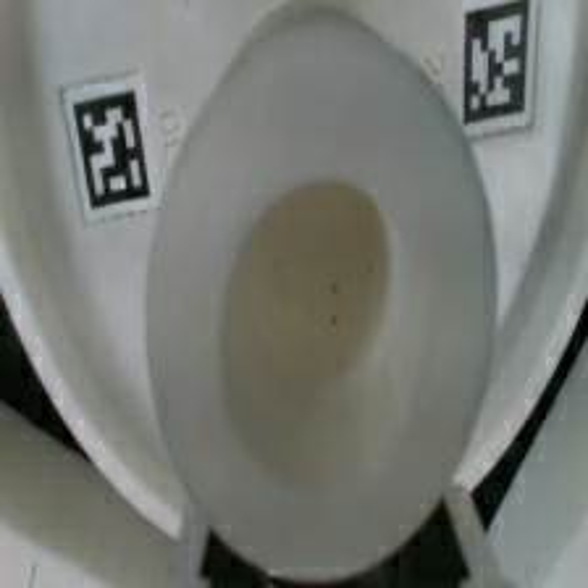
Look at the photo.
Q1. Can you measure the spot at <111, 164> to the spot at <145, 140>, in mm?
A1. 12 millimeters

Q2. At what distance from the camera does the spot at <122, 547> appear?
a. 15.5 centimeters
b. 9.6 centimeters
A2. a

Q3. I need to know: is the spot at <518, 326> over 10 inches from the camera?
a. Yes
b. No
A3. b

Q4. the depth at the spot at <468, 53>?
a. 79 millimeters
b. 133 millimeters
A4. b

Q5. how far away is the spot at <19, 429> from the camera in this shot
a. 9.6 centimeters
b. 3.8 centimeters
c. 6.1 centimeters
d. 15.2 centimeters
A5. d

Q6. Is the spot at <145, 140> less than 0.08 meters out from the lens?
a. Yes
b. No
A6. b

